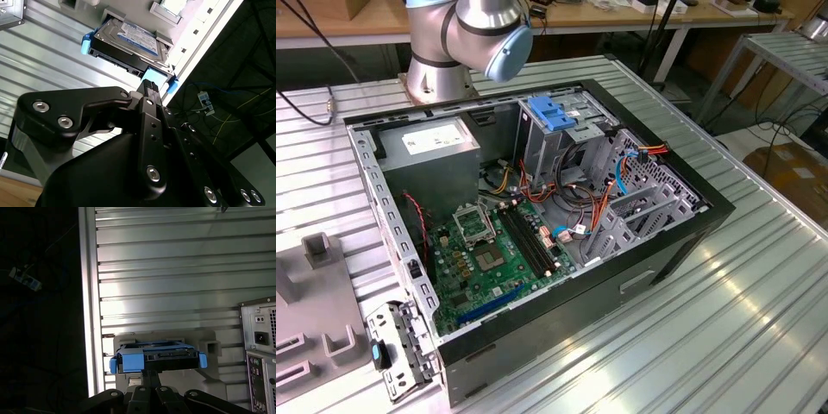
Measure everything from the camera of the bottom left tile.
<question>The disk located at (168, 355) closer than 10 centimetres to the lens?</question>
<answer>no</answer>
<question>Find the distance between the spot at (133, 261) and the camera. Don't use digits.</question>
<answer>thirty-eight centimetres</answer>
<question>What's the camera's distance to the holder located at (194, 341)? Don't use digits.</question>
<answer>thirty-six centimetres</answer>
